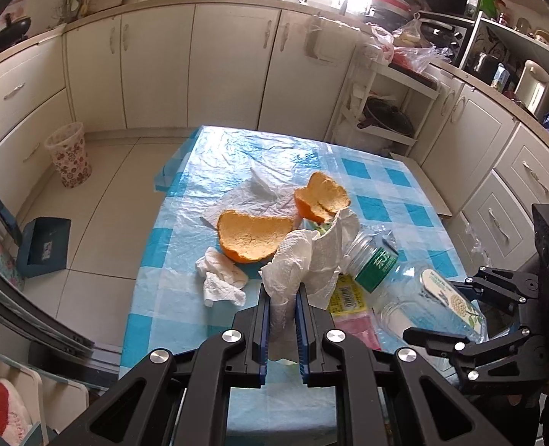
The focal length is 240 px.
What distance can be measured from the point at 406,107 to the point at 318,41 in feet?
1.971

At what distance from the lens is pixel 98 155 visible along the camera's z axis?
0.972m

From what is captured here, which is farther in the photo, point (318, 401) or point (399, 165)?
point (399, 165)

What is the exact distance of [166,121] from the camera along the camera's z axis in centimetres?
105.9

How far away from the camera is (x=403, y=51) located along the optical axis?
0.694 metres

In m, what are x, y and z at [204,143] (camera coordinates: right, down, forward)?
(-0.128, -0.147, 0.402)

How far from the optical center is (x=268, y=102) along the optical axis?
3.401ft

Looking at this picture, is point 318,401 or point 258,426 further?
point 318,401

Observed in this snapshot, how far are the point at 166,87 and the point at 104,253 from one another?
80.3cm

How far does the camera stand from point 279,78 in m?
0.939

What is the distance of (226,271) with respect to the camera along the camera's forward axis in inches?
9.28

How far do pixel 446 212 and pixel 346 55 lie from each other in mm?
759

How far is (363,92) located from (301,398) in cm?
102.7

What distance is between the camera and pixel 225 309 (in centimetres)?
21.9

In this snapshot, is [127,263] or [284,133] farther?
[284,133]

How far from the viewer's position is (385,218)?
1.198 feet

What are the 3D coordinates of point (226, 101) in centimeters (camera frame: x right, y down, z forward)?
(-23.4, -59.1, 101.6)
